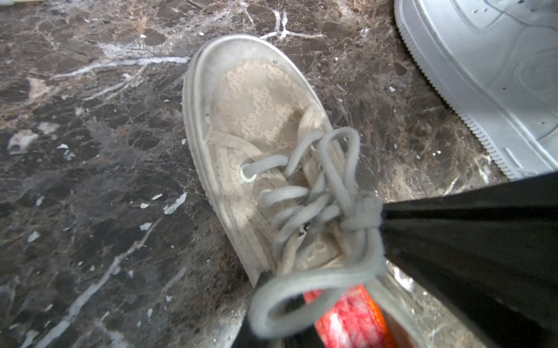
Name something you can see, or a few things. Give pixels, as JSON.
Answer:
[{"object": "red insole", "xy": [347, 322]}]

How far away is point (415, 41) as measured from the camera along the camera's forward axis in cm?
21.8

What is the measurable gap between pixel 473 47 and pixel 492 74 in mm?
31

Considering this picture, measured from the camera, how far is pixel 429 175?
0.197 meters

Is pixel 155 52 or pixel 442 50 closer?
pixel 155 52

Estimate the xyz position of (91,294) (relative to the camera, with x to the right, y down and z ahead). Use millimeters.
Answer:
(-110, 71, 117)

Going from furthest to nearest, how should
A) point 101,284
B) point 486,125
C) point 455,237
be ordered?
point 486,125 → point 101,284 → point 455,237

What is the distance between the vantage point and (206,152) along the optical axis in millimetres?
108

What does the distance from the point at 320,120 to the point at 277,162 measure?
0.048 m

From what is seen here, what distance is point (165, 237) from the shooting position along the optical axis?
5.23 inches

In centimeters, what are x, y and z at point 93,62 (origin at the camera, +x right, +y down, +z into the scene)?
(-13.6, -7.5, 14.8)

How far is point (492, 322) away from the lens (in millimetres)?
66

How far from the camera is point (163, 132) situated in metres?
0.148

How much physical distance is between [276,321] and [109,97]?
0.575ft

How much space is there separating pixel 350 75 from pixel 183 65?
16.0 centimetres

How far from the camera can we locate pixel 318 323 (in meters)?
0.086

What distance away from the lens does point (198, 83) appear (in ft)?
0.370
